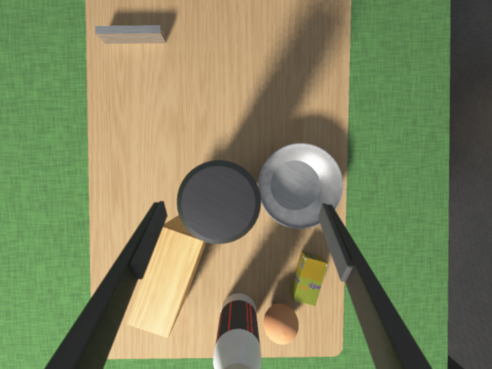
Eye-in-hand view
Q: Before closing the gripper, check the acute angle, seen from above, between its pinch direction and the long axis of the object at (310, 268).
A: 75 deg
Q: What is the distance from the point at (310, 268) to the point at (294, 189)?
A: 9.2 cm
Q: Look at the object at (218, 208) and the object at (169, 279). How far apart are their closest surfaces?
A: 2.2 cm
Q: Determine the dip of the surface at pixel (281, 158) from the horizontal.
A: 46 deg
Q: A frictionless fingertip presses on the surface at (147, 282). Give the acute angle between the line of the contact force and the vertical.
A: 0 deg
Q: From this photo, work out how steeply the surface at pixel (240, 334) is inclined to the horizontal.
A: 89 deg
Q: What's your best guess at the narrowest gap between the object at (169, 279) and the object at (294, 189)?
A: 6.4 cm
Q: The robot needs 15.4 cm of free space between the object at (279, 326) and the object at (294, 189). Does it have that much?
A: no
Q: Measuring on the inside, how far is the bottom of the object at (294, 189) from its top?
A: 2.5 cm
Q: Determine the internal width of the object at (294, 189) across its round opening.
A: 9.1 cm
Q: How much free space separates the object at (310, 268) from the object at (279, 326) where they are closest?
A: 1.0 cm
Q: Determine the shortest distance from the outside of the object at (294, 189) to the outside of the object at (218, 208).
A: 0.6 cm
